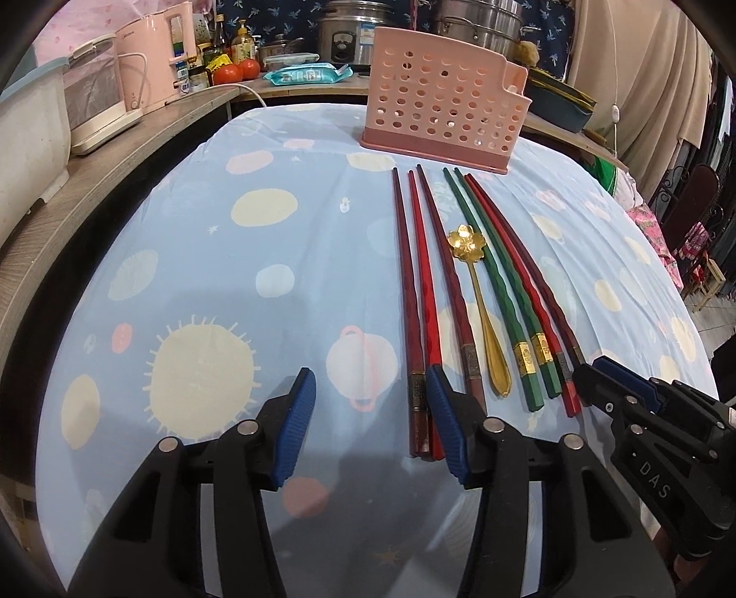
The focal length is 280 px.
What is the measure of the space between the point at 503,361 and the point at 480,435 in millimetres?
77

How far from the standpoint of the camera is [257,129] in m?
0.306

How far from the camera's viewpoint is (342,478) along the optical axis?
10.0cm

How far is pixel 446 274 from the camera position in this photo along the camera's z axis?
0.173 metres

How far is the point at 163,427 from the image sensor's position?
3.89 inches

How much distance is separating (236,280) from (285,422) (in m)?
0.105

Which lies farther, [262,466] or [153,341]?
[153,341]

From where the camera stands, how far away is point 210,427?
0.343ft

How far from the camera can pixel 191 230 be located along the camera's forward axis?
180 millimetres

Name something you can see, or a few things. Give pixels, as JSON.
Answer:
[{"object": "beige curtain", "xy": [644, 69]}, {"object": "wooden counter", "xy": [92, 152]}, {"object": "rice cooker", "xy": [347, 32]}, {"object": "pink electric kettle", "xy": [152, 55]}]

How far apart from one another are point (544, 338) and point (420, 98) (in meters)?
0.255

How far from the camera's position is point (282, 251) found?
0.569ft

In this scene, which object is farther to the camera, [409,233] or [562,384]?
[409,233]

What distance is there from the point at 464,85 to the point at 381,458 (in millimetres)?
321

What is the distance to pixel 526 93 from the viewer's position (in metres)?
0.590

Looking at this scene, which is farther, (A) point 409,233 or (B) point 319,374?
(A) point 409,233

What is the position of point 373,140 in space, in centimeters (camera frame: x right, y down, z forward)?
(0.5, -17.8, 28.5)

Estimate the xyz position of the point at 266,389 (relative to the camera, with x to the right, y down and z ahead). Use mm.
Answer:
(-47, 42, 120)
